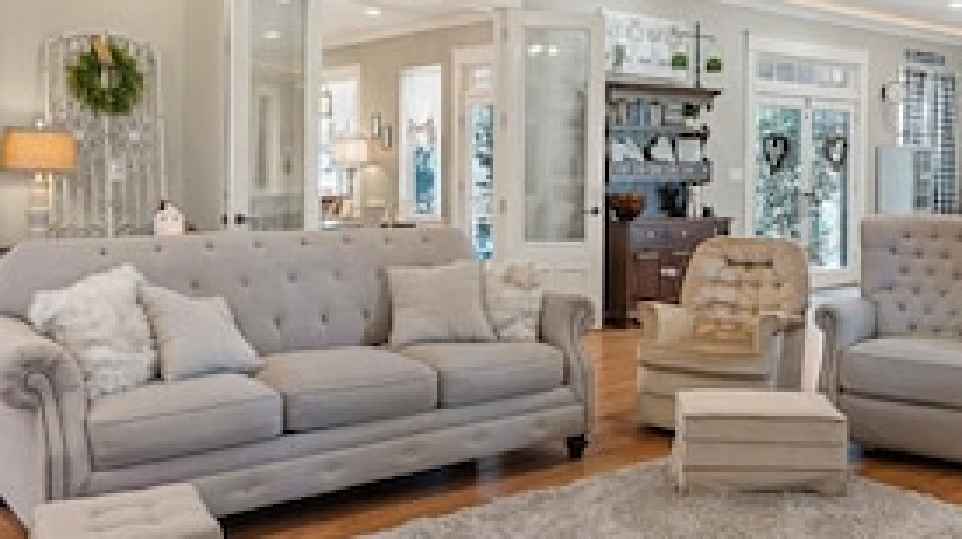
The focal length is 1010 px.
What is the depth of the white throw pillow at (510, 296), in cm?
439.8
